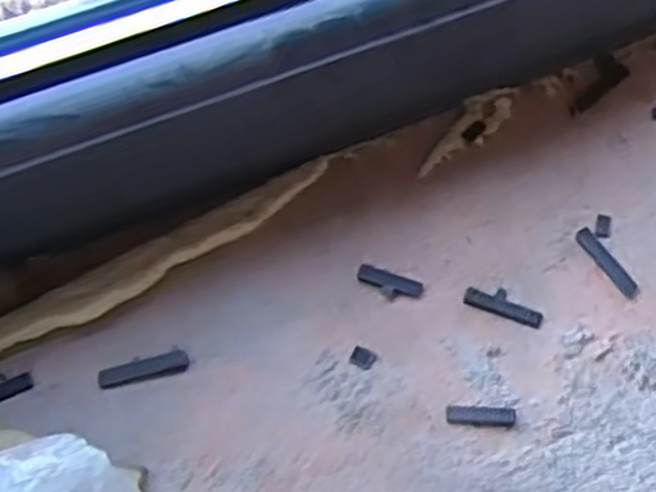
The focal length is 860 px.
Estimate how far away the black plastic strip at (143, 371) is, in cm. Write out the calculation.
Edges: (97, 380), (188, 357)
Real size: about 4.5 cm
Size in the image = sqrt((188 - 97)^2 + (380 - 357)^2) = 94 px
Depth = focal length * real size / size in the image = 860 * 4.5 / 94 = 41.2 cm
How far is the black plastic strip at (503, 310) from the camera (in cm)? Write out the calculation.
Edges: (465, 290), (543, 317)
Real size: about 4.1 cm
Size in the image = sqrt((543 - 465)^2 + (317 - 290)^2) = 83 px
Depth = focal length * real size / size in the image = 860 * 4.1 / 83 = 42.5 cm
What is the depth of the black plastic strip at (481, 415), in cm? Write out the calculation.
Edges: (445, 414), (516, 418)
Real size: about 3.4 cm
Size in the image = sqrt((516 - 445)^2 + (418 - 414)^2) = 71 px
Depth = focal length * real size / size in the image = 860 * 3.4 / 71 = 41.2 cm
